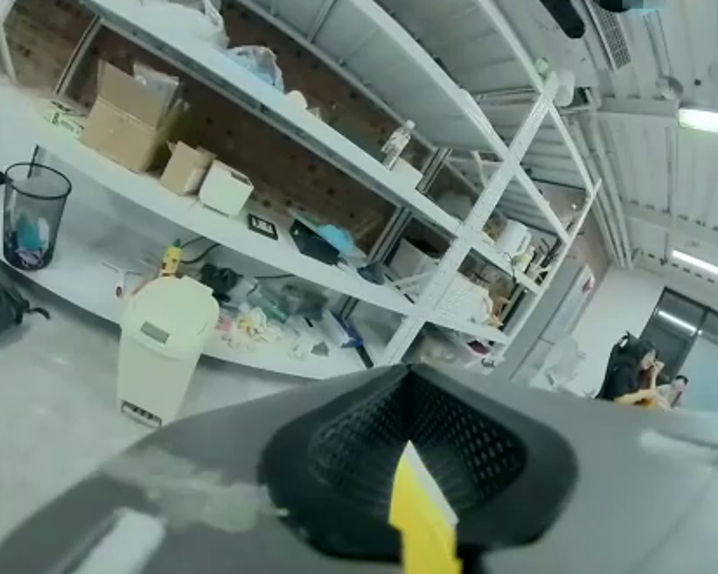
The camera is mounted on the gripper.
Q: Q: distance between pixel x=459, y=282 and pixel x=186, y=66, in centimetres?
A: About 161.5 centimetres, straight-line.
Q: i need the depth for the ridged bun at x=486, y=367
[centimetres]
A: No ridged bun in view, so I can't say.
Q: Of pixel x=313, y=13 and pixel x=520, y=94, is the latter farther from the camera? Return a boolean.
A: True
